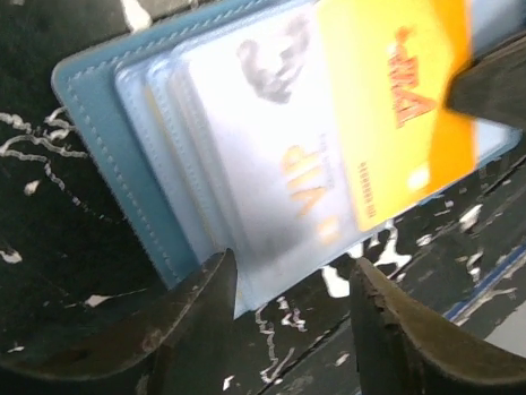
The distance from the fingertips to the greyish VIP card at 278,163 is 1 inch.
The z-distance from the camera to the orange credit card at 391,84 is 6 inches.
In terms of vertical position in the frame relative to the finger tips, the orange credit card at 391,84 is further up.
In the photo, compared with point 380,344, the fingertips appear higher.
